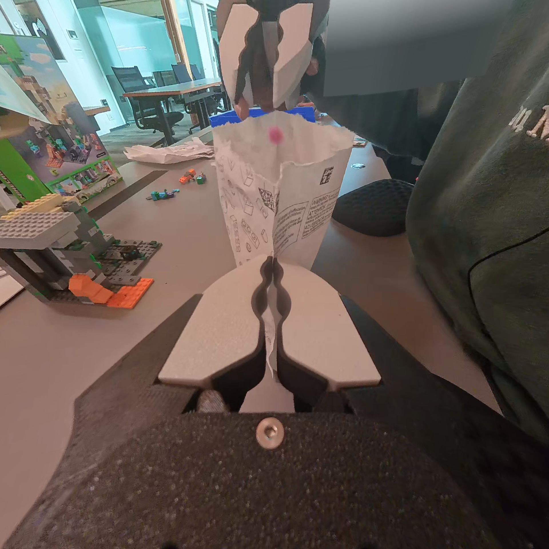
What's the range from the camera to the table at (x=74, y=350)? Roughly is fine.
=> 23 cm
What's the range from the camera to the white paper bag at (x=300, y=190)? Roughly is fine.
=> 13 cm
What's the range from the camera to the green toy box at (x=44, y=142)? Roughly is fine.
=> 44 cm
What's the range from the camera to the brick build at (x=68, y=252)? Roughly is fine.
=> 24 cm
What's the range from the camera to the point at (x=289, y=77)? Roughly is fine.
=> 18 cm
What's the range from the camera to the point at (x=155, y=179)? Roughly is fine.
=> 59 cm
